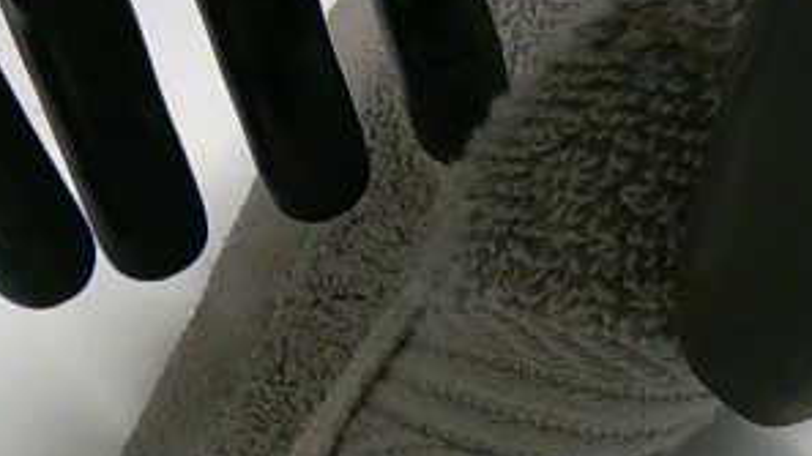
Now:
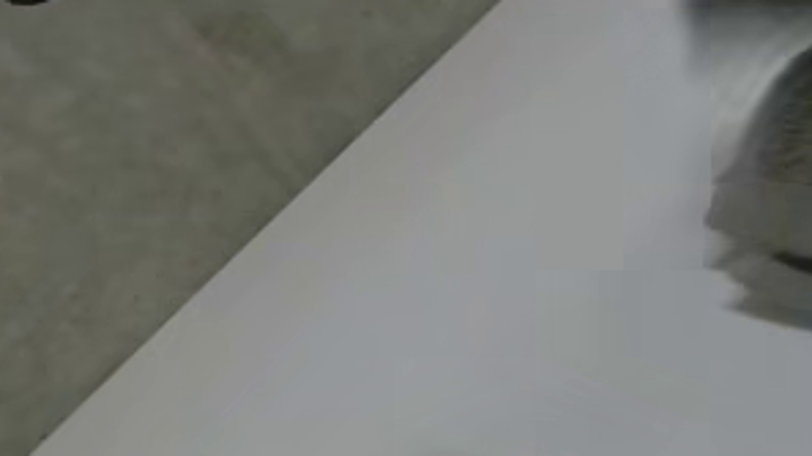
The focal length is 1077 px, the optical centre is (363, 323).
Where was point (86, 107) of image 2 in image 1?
out of view
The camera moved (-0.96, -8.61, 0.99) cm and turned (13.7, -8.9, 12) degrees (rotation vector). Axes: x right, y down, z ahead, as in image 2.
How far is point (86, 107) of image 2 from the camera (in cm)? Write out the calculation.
In image 1: out of view, so can't triangulate
Estimated depth ≈ 63.7 cm
